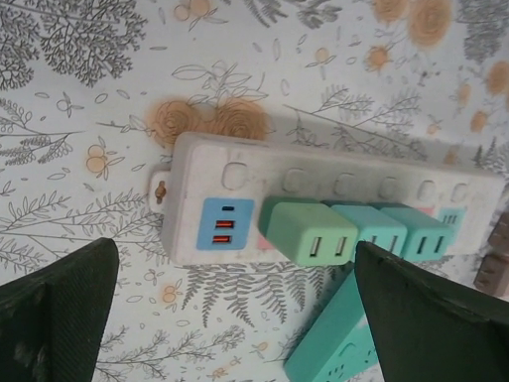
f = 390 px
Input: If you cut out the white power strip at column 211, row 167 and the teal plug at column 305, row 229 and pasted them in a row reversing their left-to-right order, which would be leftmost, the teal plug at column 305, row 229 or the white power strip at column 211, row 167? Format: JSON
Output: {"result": "the teal plug"}
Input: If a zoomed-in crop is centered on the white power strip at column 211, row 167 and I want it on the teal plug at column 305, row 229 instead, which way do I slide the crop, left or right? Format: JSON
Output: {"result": "right"}
